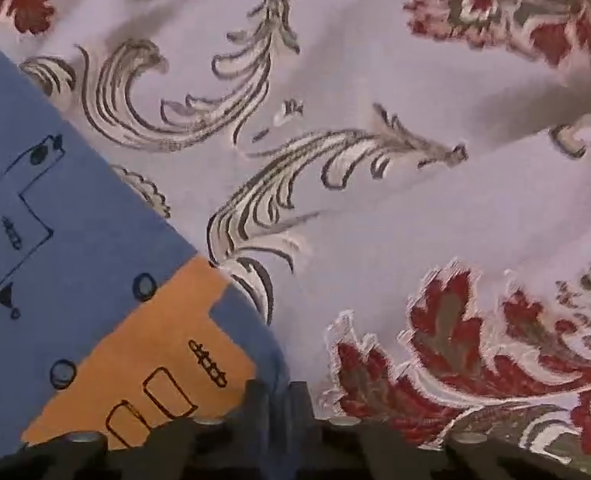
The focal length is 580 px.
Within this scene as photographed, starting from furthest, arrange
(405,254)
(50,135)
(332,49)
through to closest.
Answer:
(332,49)
(50,135)
(405,254)

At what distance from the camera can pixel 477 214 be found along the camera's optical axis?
0.207 meters

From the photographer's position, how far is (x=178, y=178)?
24.6 centimetres

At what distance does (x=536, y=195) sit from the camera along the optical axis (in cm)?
21.4

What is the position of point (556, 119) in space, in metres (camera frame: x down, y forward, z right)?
(-0.057, 0.251, 0.123)

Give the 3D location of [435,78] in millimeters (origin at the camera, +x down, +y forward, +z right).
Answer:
(-75, 259, 65)

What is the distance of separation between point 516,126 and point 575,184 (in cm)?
4.3

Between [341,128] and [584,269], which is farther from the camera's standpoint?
[341,128]

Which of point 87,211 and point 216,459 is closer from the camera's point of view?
point 216,459

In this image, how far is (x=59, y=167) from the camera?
21.4 centimetres

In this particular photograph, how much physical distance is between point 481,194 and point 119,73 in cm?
16.7

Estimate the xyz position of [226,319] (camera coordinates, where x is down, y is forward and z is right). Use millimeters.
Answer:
(25, 183, -22)

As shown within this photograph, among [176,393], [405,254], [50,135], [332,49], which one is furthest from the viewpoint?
[332,49]

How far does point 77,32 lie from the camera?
243 millimetres

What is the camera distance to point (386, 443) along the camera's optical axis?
9.0cm

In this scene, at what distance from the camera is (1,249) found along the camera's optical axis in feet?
0.642

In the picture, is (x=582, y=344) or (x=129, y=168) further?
(x=129, y=168)

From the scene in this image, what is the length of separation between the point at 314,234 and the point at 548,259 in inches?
3.49

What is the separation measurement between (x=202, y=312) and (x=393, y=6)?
19.3cm

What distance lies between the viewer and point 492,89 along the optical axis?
256 millimetres

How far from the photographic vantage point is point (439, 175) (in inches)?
8.43

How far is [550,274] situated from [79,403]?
17.0 cm

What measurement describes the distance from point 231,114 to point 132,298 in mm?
110
